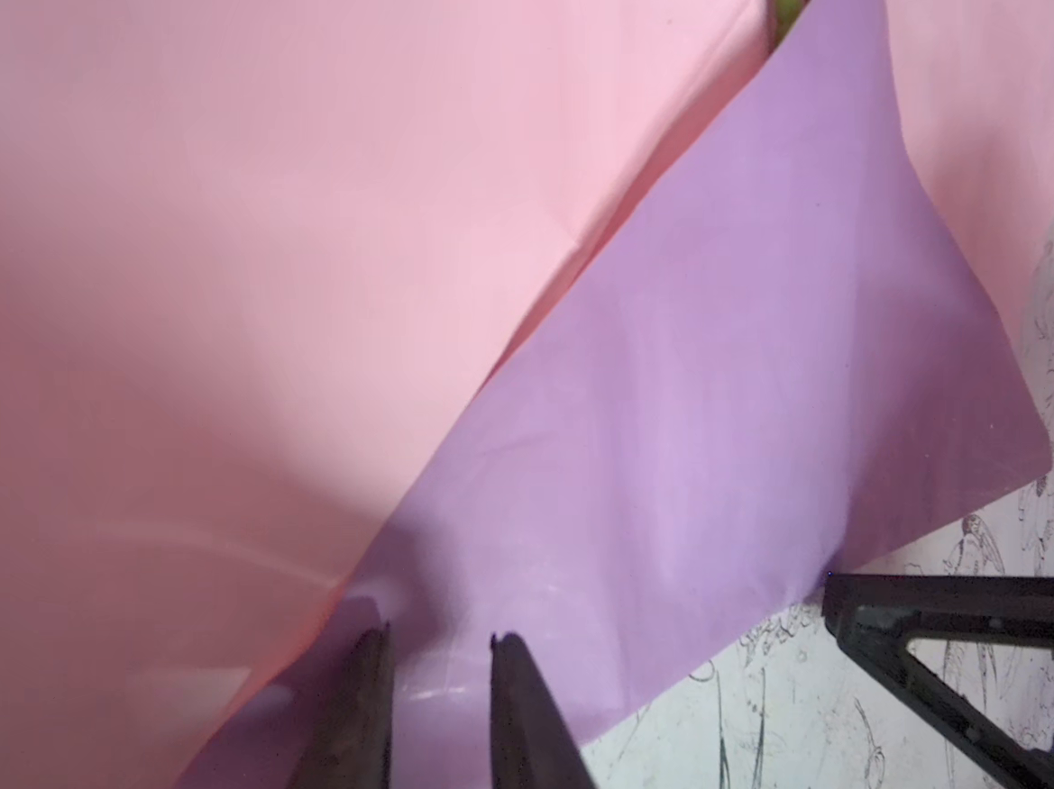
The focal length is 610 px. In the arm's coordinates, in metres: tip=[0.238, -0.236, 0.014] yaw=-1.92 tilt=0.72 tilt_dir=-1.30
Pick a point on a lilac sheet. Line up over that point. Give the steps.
Lilac sheet: at (763, 400)
Spot straight below the gripper: (404, 649)
Gap right in the picture ≈ 0.097 m
Gap up in the picture ≈ 0.029 m
Picture right, in the arm's axes = (cos(yaw), sin(yaw)) = (cos(-1.92), sin(-1.92)) = (-0.342, -0.940)
Picture up, in the arm's axes = (-sin(yaw), cos(yaw)) = (0.940, -0.342)
Move = gap right × picture right + gap up × picture up = 0.097 × (-0.342, -0.940) + 0.029 × (0.940, -0.342) = (-0.006, -0.101) m
Goal = tip + move = (0.238, -0.236) + (-0.006, -0.101) = (0.232, -0.337) m
Distance to move = √((-0.006)² + (-0.101)²) = 0.101 m
Lined up before the move (within 0.02 m)? 0.101 ≥ 0.02, so no
